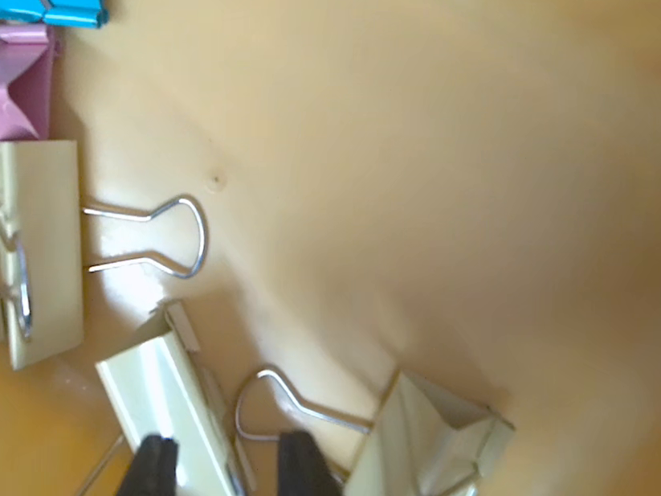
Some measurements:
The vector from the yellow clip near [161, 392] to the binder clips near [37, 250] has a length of 4.3 cm.
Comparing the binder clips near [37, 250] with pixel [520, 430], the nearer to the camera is the binder clips near [37, 250].
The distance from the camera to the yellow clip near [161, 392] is 12.3 cm.
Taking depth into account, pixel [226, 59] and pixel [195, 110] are 1.4 cm apart.
